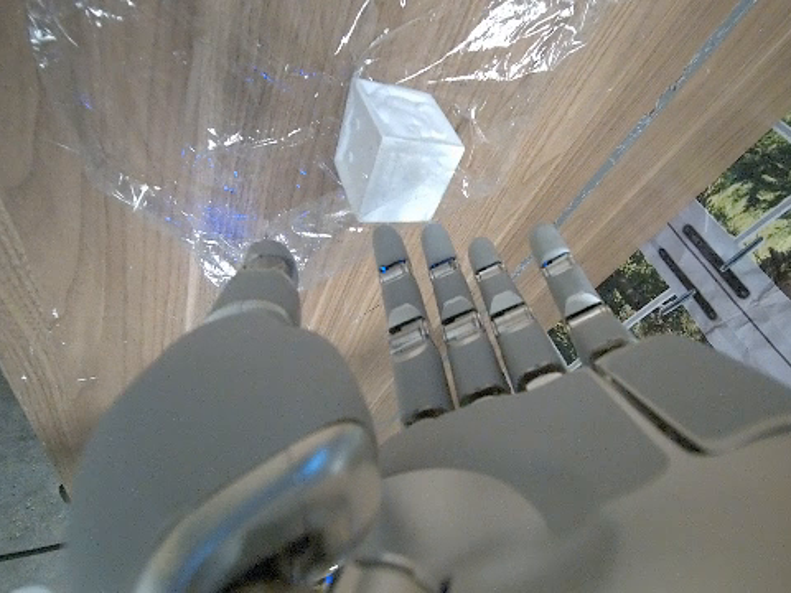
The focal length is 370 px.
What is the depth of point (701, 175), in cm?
49.4
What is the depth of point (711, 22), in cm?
28.9
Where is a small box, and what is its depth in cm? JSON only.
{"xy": [401, 149], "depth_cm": 19.5}
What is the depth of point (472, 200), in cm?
33.1
